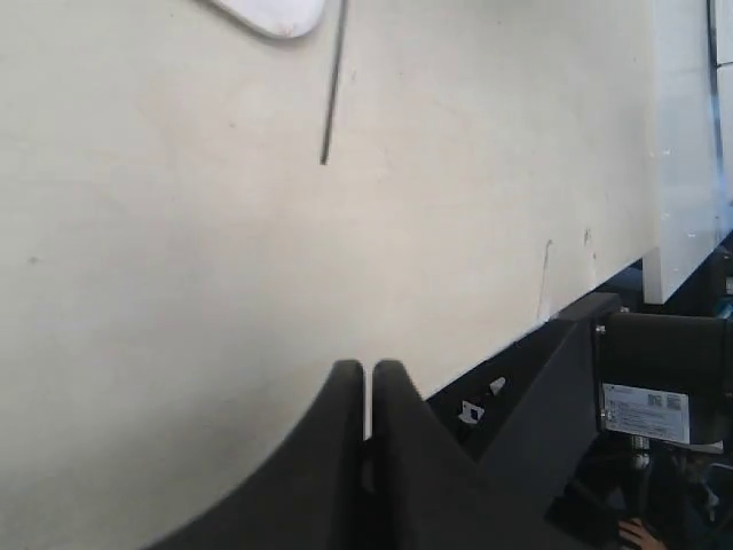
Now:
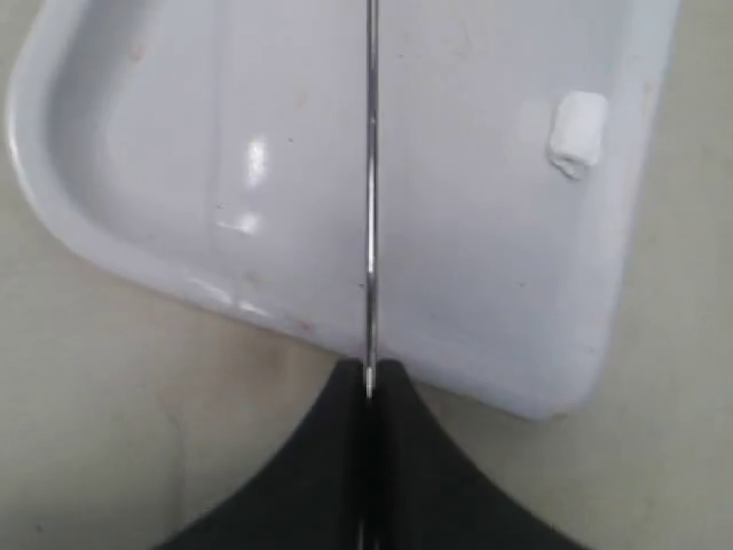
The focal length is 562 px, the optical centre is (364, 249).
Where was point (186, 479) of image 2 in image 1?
out of view
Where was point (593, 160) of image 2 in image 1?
out of view
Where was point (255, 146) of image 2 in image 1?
out of view
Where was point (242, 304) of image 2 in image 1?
out of view
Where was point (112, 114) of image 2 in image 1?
out of view
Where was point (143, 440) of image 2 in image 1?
out of view
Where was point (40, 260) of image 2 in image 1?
out of view
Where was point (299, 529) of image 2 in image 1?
on the gripper
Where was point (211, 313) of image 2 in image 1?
out of view
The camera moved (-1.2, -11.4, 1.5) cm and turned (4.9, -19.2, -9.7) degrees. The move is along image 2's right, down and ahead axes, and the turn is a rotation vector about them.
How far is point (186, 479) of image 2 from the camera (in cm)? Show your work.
Same point in image 1: out of view, so can't triangulate
Depth ≈ 13.4 cm
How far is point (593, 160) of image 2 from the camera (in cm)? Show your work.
Same point in image 1: out of view, so can't triangulate
Depth ≈ 22.1 cm
